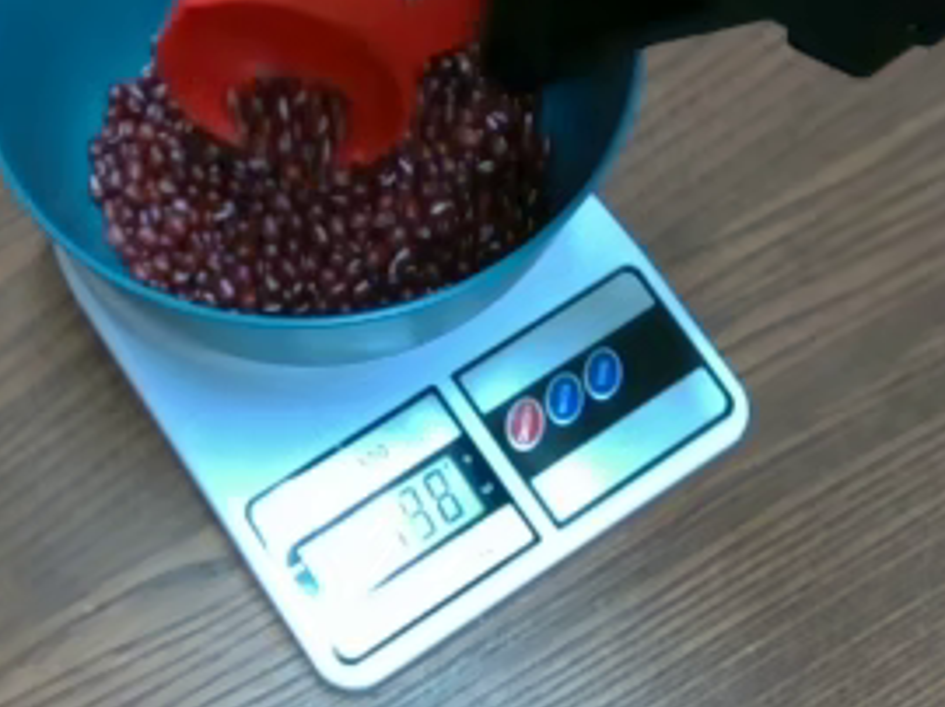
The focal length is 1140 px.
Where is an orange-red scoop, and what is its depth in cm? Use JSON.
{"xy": [292, 8], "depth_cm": 25.6}
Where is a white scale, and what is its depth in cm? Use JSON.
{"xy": [418, 470], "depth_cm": 33.3}
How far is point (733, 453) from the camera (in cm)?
35.3
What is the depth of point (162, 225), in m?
0.32
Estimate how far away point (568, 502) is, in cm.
33.3
